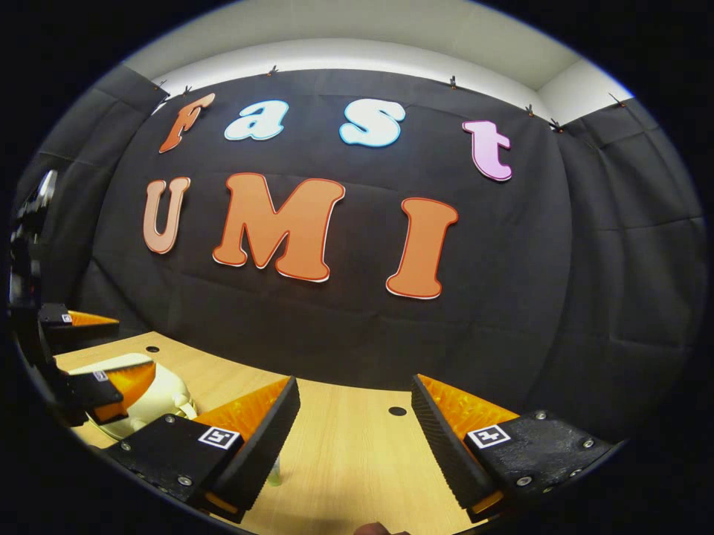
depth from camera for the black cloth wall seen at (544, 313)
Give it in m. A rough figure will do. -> 0.62 m
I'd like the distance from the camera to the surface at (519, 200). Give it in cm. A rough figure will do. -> 62 cm
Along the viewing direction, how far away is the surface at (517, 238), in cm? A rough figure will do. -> 63 cm
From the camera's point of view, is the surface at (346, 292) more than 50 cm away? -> yes
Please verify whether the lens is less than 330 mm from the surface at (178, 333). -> no
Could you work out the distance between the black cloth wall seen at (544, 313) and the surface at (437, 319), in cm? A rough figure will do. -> 41 cm
